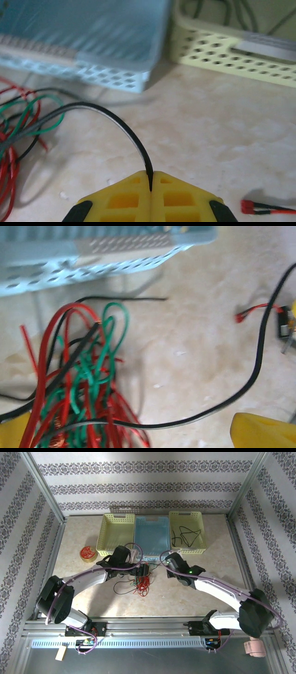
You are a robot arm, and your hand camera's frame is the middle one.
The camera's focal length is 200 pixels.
**Question:** I'm aiming for the blue basket at (48, 256): left or right from here?
**Answer:** left

**Question:** How far is the blue basket at (48, 256) in front of your fingers, counting only the direction they point? (Unit: cm)
**Answer:** 3.9 centimetres

